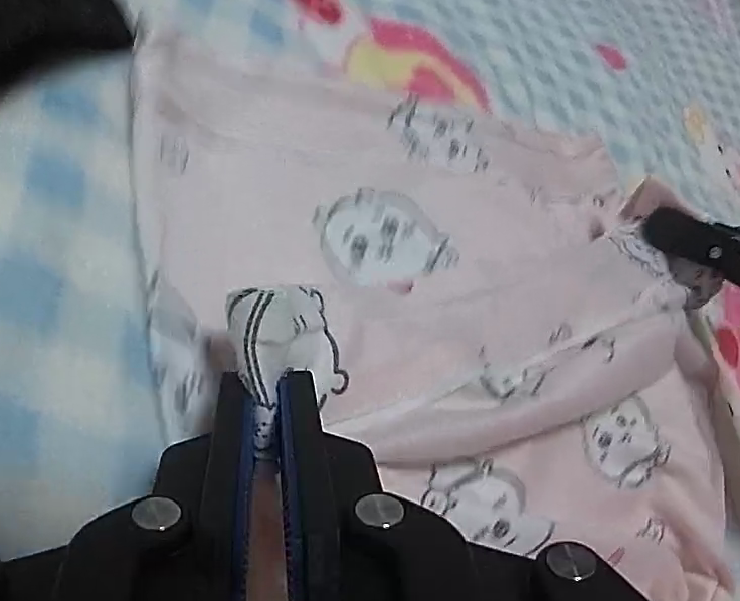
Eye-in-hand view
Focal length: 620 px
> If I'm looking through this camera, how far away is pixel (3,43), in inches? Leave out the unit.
4
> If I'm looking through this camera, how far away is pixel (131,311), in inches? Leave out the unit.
5
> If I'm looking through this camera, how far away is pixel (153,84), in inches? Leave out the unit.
6
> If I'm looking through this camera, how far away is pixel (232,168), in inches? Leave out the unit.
7
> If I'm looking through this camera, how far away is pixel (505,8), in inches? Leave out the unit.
15
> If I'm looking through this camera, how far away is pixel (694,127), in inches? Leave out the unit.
22
